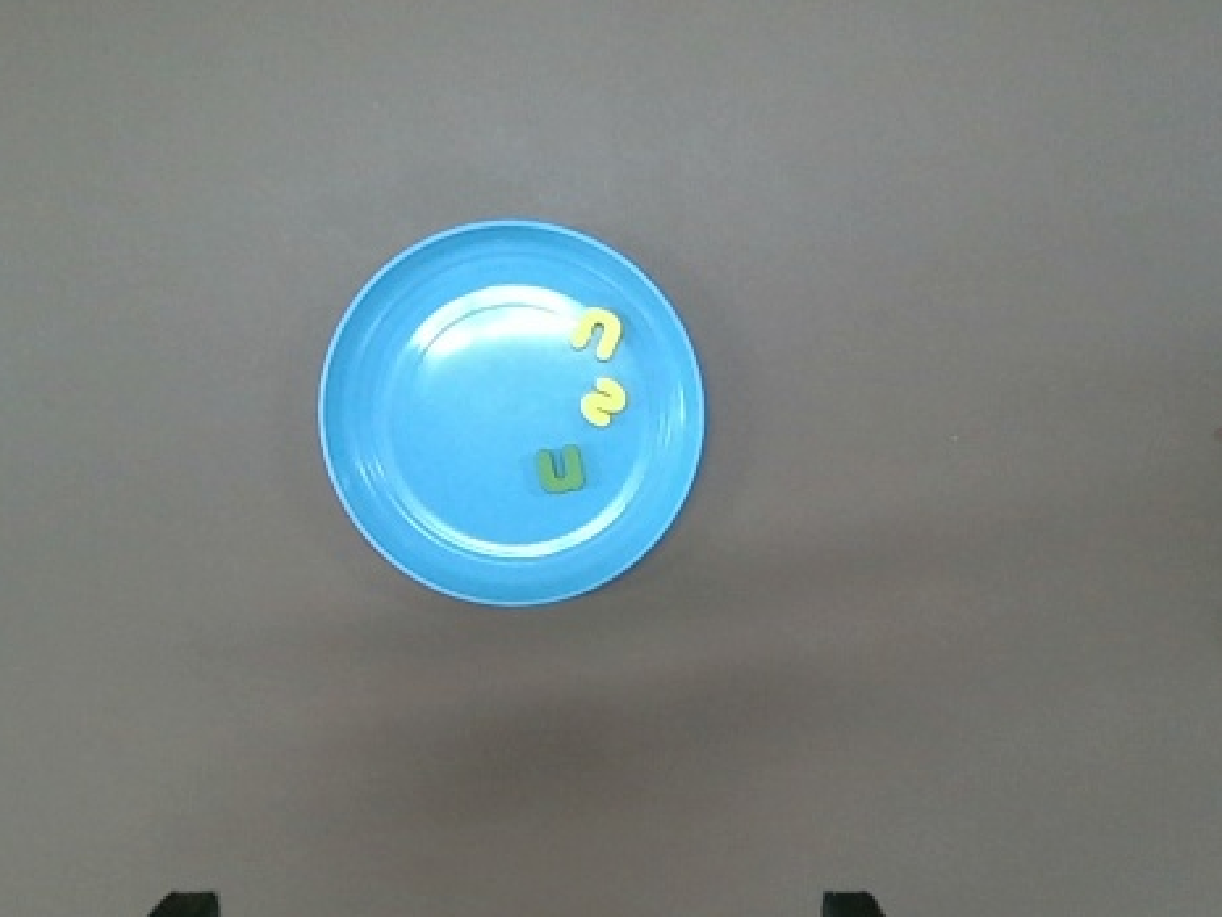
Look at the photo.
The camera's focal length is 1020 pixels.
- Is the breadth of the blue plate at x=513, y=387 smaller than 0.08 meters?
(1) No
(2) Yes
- (1)
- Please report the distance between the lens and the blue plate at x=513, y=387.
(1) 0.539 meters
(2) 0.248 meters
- (1)
